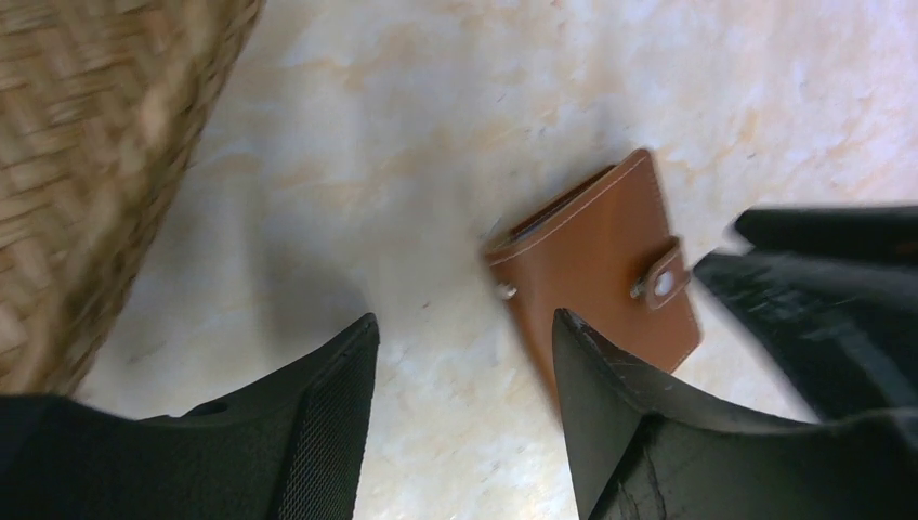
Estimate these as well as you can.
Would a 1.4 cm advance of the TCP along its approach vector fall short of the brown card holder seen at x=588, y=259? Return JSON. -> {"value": true}
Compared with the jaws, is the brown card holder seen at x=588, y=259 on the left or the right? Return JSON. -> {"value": "right"}
